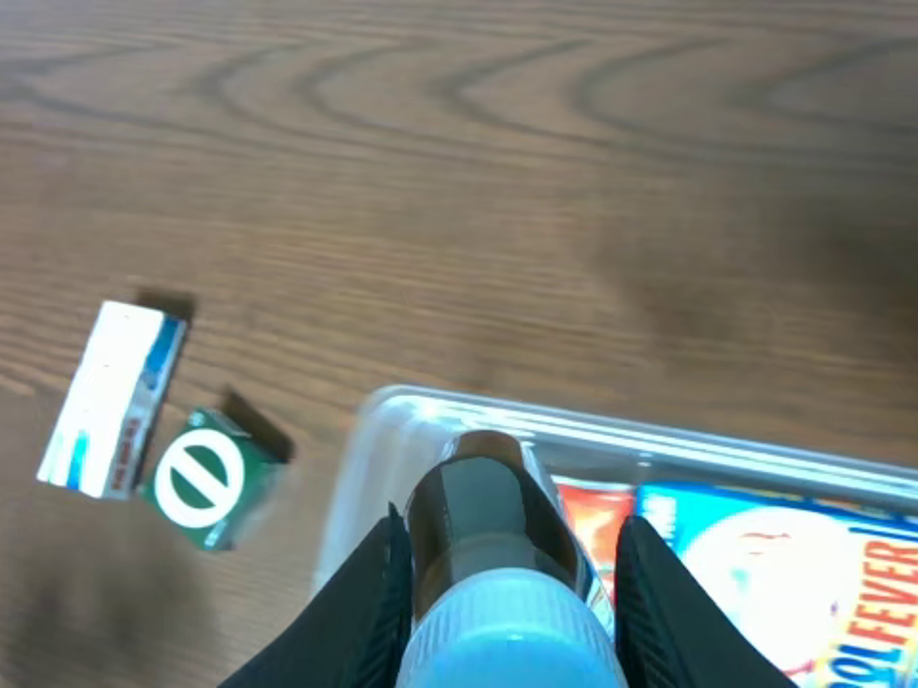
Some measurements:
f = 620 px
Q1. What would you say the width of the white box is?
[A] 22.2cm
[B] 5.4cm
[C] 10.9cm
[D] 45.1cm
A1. B

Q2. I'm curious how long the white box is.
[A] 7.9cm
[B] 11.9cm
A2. B

